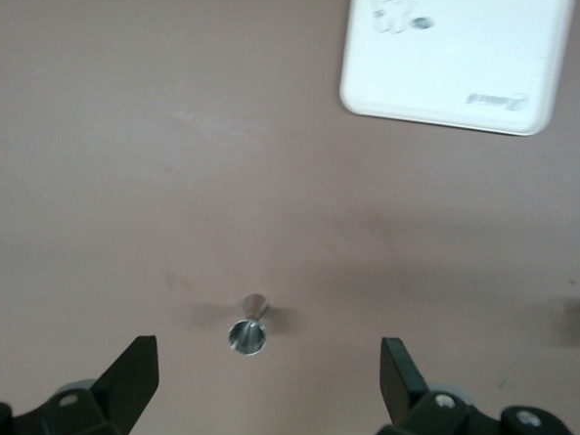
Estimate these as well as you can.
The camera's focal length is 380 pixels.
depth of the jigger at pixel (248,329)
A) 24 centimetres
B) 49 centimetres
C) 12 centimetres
B
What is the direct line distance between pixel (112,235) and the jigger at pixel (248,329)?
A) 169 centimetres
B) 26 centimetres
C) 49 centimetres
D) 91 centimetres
B
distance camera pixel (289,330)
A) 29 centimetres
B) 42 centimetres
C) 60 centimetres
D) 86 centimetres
C
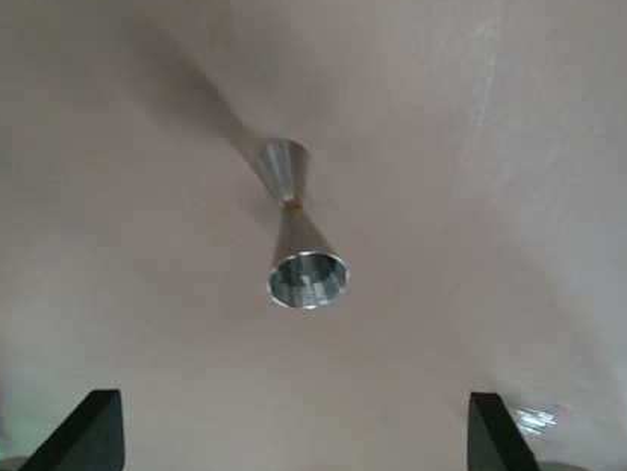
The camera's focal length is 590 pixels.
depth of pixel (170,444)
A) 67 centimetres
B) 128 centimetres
A
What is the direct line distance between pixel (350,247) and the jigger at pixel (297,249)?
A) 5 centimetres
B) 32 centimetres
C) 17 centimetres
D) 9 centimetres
C
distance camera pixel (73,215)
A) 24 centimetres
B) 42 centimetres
B
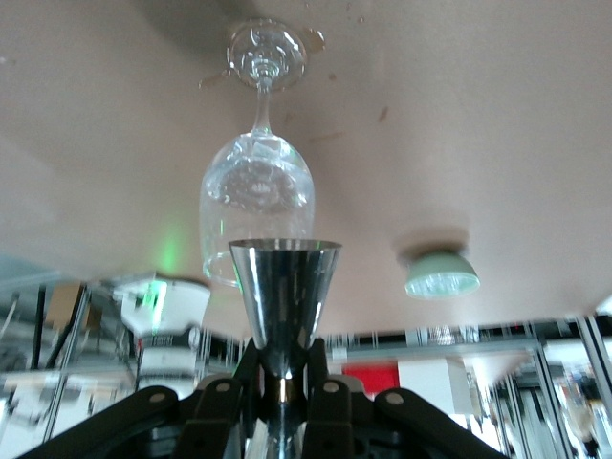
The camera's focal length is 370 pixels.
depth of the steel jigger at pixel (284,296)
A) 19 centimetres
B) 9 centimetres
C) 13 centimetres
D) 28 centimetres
C
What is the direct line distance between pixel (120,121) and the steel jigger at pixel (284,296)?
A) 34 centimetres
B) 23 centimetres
A
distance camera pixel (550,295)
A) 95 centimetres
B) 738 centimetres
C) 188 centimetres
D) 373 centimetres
A
